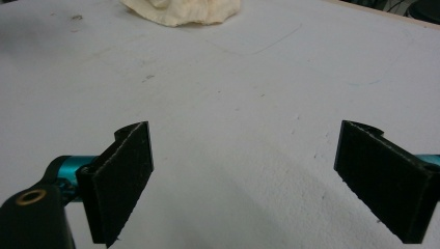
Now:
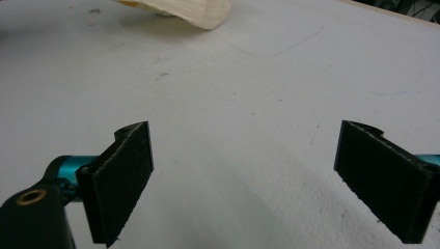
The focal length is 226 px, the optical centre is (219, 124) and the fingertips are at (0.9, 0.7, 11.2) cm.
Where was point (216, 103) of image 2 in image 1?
[202, 101]
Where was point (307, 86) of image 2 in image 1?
[288, 81]
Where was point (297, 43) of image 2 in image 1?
[277, 40]
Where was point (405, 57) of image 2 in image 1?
[378, 49]
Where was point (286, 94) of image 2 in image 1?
[269, 89]
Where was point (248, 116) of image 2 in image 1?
[233, 112]
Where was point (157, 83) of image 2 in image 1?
[144, 85]
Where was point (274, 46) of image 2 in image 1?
[256, 44]
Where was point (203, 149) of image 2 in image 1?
[192, 146]
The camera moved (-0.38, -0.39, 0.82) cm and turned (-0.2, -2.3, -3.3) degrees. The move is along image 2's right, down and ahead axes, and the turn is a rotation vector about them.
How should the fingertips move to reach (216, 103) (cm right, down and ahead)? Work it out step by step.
Same point in image 1: (202, 101)
Lens distortion: small
Corrected for the turn = (202, 101) rotated by (0.2, 2.3, 3.3) degrees = (212, 100)
Disparity in x = 212 - 216 = -4 px, too small to triangulate
Depth ~ 21.1 cm
Right of the camera = (x - centre x) * depth / focal length = (216 - 219) * 21.1 / 226 = -0.3 cm
Down from the camera = (y - centre y) * depth / focal length = (103 - 124) * 21.1 / 226 = -2.0 cm
Offset = (right, down, depth) - fingertips = (-0.3, -2.0, 21.1) - (0.9, 0.7, 11.2) = (-1.2, -2.7, 9.9) cm
Between the fingers? no
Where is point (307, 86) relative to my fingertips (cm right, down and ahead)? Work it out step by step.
Same point in image 1: (288, 81)
Lens distortion: small
Corrected for the turn = (288, 81) rotated by (0.2, 2.3, 3.3) degrees = (301, 84)
Disparity in x = 301 - 307 = -6 px, too small to triangulate
Depth ~ 22.7 cm
Right of the camera = (x - centre x) * depth / focal length = (307 - 219) * 22.7 / 226 = 8.8 cm
Down from the camera = (y - centre y) * depth / focal length = (86 - 124) * 22.7 / 226 = -3.8 cm
Offset = (right, down, depth) - fingertips = (8.8, -3.8, 22.7) - (0.9, 0.7, 11.2) = (7.9, -4.5, 11.5) cm
Between the fingers? no
